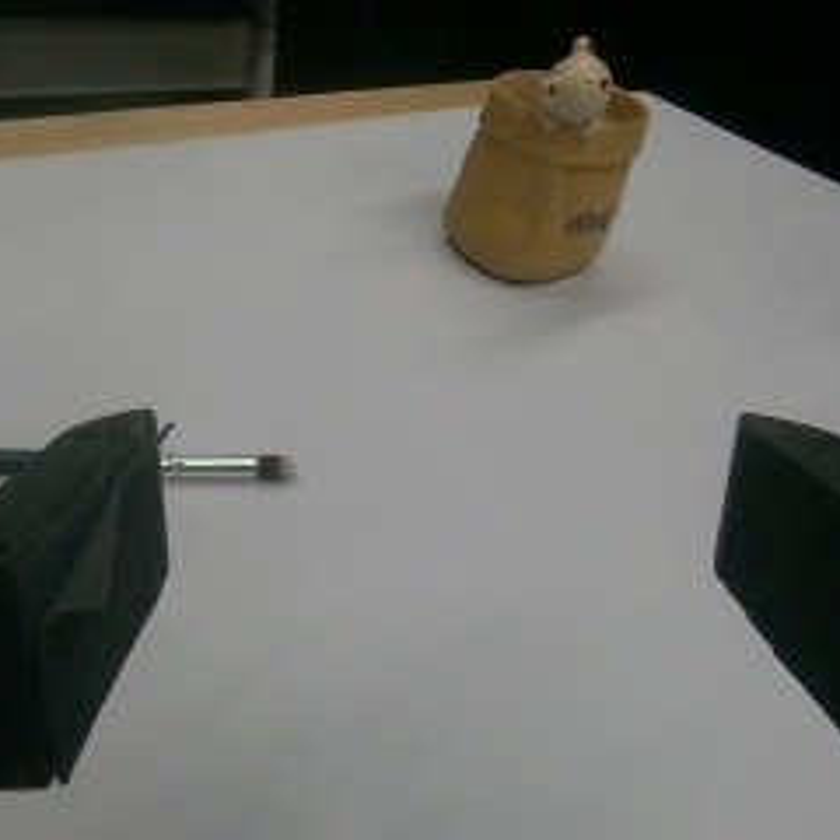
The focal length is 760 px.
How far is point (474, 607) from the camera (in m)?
0.221
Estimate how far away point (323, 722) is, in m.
0.187
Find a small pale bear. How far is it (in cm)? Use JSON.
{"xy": [575, 82], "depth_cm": 30.3}
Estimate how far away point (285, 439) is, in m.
0.262
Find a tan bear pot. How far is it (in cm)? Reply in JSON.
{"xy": [540, 183], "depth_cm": 33.6}
